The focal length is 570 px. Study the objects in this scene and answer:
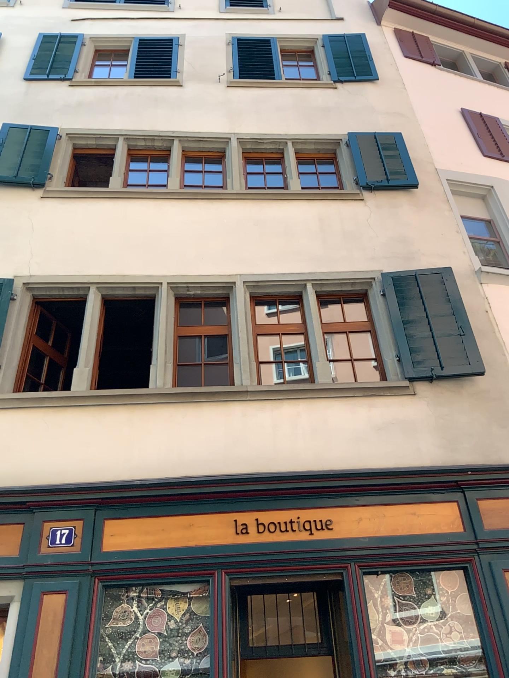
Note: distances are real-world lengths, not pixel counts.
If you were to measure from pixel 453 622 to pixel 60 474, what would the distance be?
3.33 meters

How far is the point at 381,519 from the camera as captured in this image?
15.2 feet

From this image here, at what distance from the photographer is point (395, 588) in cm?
442

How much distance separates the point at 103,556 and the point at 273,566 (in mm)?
1331

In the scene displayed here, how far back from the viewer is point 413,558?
449 cm

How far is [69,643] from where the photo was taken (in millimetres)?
4102

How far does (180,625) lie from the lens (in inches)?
170

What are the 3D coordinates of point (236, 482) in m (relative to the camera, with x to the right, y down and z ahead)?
(-0.16, 1.20, 4.71)

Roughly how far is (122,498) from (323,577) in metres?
1.73

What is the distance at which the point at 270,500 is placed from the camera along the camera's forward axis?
4695 millimetres

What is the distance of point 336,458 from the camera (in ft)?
16.1

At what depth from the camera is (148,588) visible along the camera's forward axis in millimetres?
4434

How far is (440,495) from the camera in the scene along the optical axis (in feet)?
15.4

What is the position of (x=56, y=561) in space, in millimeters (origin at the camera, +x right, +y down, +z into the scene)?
(-1548, 1738, 4395)

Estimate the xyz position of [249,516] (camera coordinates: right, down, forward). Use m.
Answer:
(-0.05, 1.46, 4.63)
